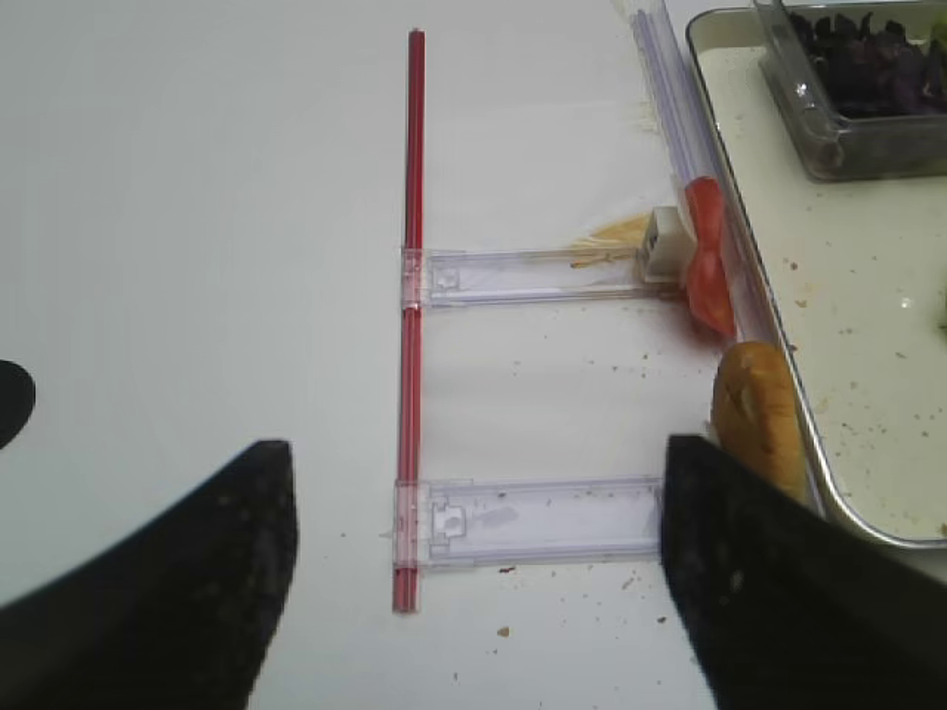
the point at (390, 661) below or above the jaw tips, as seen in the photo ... Below
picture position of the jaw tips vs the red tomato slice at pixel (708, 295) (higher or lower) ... Lower
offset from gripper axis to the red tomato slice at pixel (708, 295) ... Right 12 cm and down 5 cm
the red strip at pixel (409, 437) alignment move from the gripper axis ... Left 3 cm and down 11 cm
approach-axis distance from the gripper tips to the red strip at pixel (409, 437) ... 21 cm
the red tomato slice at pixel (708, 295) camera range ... 36 cm
